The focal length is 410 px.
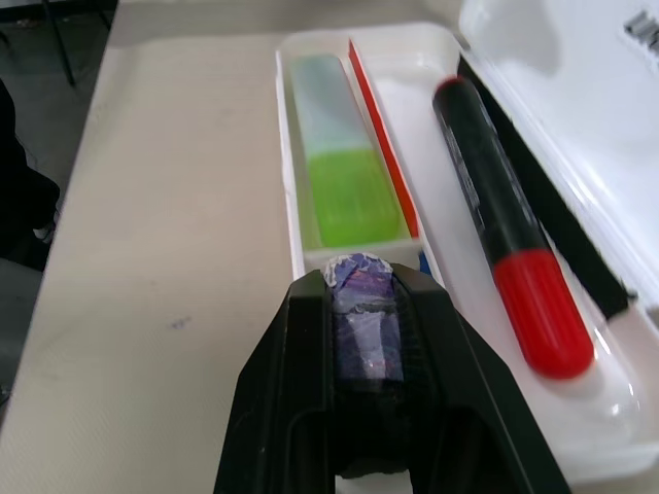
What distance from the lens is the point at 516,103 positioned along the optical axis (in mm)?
182

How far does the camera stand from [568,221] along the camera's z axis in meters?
0.141

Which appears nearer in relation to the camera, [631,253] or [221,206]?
[631,253]

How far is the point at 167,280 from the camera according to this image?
146mm

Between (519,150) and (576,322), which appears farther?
(519,150)

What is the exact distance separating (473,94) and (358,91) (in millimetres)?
56

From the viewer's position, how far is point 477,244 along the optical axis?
0.484 ft

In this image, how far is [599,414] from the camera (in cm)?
11.1

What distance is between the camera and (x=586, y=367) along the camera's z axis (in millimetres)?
106

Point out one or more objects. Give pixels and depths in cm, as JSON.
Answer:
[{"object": "green marker", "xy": [346, 185], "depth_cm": 13.7}]

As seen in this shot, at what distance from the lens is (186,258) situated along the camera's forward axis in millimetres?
151

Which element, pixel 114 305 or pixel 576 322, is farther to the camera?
pixel 114 305

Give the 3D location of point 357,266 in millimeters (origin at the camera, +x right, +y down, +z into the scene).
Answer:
(7, 4, 87)

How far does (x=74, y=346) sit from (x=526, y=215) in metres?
0.152

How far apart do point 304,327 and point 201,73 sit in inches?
8.30

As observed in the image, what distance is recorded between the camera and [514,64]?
18.9cm

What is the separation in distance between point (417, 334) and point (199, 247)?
109 millimetres

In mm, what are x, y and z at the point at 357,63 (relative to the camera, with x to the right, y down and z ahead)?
(16, -88, 194)
